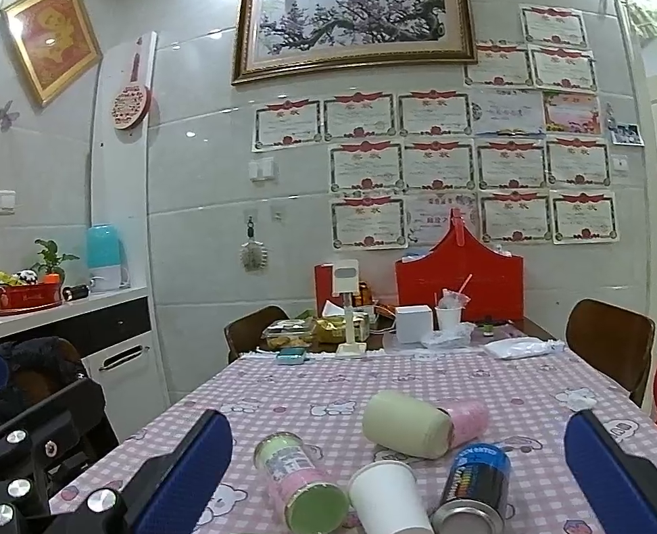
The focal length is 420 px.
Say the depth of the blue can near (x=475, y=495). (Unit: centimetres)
about 30.0 cm
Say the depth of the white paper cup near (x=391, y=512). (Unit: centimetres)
about 30.8 cm
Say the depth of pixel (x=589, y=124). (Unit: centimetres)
about 130.2 cm
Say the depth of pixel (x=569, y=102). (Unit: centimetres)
about 131.4 cm
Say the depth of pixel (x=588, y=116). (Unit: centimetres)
about 130.1 cm
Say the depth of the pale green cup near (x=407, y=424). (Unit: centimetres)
about 48.2 cm
